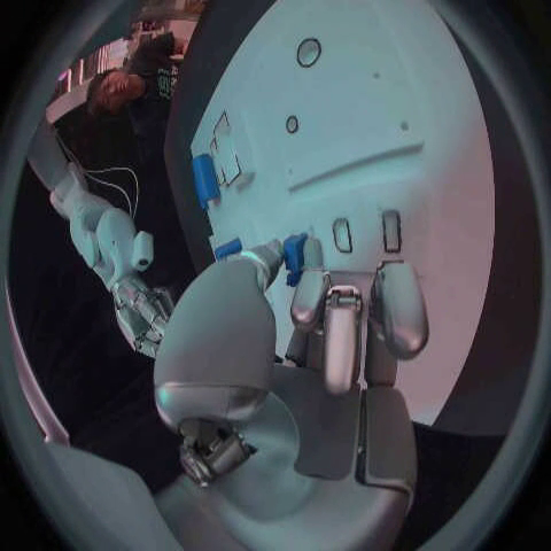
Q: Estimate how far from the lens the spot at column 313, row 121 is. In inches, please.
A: Estimated at 3.7 in.
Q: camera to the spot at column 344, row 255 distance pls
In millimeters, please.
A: 119 mm or so.
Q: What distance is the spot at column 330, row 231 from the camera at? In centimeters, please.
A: About 12.2 cm from the camera.
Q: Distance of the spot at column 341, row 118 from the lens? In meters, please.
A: Maybe 0.081 m.
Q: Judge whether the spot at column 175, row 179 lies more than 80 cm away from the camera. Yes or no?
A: no
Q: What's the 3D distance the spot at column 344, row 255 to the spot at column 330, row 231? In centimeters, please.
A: They're about 2.0 cm apart.
